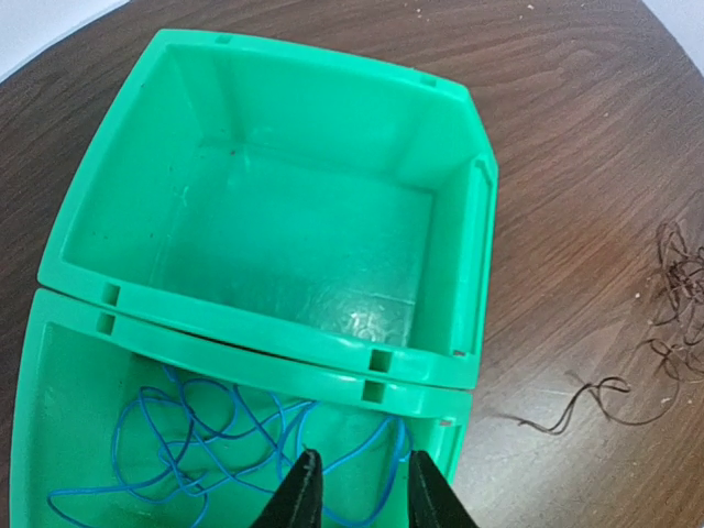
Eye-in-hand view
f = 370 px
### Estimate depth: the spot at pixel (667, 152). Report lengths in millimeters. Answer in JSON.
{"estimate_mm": 271}

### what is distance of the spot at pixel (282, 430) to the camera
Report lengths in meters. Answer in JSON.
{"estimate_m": 0.17}

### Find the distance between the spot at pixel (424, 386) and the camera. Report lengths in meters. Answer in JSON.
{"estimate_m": 0.11}

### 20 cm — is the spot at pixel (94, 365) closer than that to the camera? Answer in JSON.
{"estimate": true}

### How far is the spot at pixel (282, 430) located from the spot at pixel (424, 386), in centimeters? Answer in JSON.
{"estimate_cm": 9}

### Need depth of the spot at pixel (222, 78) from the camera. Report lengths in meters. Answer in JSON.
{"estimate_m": 0.14}

